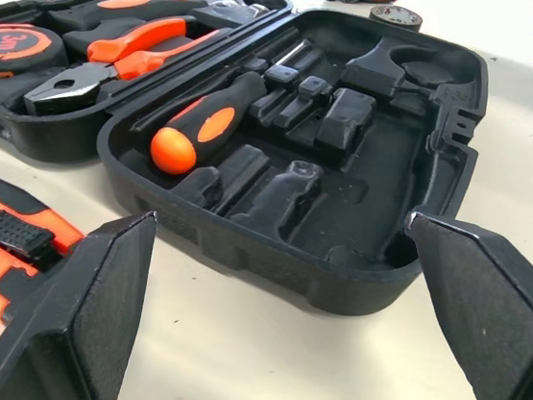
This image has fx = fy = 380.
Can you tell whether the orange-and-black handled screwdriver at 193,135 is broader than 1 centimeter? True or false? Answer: True
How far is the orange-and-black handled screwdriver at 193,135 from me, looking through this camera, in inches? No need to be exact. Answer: 7 inches from the camera.
